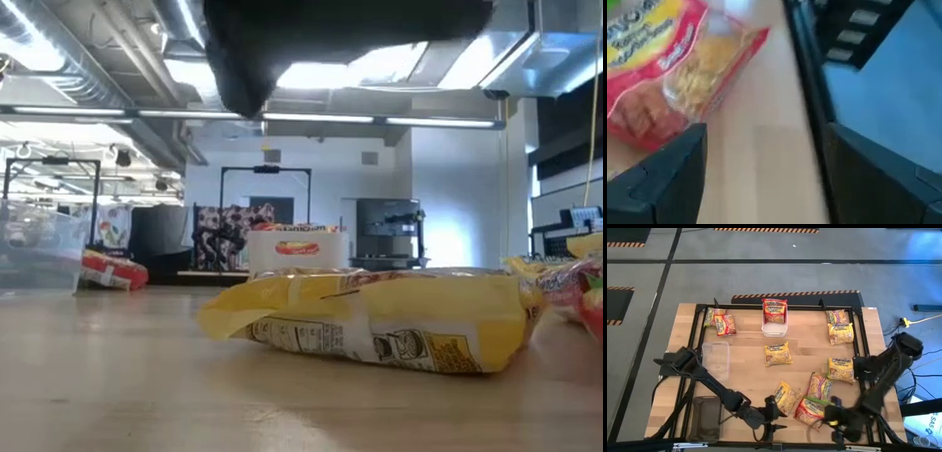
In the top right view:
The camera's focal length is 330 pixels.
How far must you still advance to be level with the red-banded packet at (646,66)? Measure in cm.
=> 12.3 centimetres
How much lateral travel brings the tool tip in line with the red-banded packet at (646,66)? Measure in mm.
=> Left 73 millimetres
